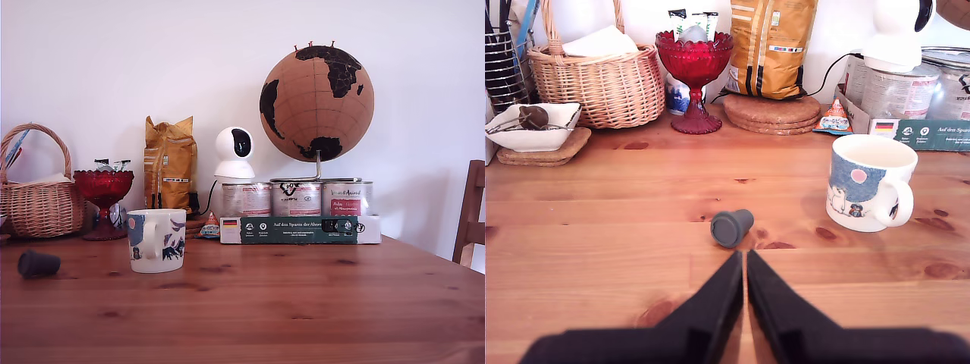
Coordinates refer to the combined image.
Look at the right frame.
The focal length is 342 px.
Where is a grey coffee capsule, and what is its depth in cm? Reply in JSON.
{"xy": [733, 228], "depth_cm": 33.5}
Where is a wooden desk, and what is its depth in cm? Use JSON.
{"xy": [599, 228], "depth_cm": 37.9}
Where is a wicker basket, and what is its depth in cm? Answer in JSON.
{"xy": [599, 88], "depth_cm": 55.4}
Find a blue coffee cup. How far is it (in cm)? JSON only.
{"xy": [867, 182], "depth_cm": 35.0}
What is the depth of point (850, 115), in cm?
63.1
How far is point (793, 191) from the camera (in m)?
0.452
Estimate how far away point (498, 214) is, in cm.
39.7
